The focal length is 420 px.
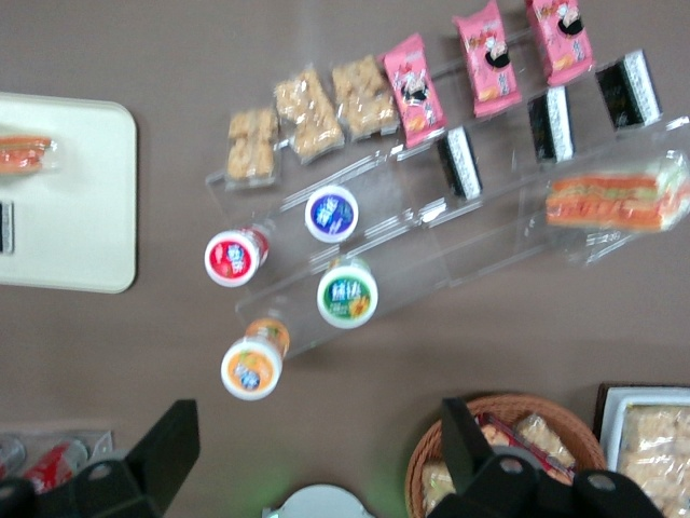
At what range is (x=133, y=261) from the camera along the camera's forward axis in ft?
1.987

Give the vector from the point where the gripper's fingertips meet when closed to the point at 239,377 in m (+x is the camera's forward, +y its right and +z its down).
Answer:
(0.239, -0.095, 0.058)

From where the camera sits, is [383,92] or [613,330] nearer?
[383,92]

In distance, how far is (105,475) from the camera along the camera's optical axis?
94 millimetres

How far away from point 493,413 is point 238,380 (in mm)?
411

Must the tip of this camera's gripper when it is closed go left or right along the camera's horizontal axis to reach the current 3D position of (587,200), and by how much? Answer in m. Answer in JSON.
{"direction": "right", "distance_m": 0.239}

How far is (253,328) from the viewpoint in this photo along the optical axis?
0.446 m

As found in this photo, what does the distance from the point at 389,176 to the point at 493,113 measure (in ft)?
0.513

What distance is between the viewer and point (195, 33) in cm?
55.9

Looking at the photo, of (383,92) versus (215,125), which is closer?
(383,92)

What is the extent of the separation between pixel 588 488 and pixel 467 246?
53.2 centimetres

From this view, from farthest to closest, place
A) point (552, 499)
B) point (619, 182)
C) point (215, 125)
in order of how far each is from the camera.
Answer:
point (215, 125) → point (619, 182) → point (552, 499)

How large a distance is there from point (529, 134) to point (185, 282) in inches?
21.09

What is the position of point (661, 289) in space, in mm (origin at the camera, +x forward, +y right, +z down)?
(611, 463, 45)

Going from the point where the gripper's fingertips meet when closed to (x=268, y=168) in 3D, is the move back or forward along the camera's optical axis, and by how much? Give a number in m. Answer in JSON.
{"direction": "forward", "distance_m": 0.380}

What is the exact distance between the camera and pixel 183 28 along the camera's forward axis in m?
0.558

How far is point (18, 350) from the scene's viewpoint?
0.631 m

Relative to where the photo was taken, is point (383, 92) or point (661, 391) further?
point (661, 391)

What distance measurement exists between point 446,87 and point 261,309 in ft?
1.346

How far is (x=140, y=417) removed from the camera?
647mm

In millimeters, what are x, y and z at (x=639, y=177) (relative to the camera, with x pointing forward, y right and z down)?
(350, 247, -70)

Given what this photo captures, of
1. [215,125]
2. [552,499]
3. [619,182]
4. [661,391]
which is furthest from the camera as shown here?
[661,391]

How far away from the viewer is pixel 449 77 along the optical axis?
1.854ft

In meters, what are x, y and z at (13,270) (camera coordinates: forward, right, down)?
(0.609, -0.498, 0.016)

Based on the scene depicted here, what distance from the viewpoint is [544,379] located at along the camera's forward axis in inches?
25.05

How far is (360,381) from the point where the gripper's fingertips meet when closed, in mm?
501

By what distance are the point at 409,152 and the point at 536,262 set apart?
9.70 inches
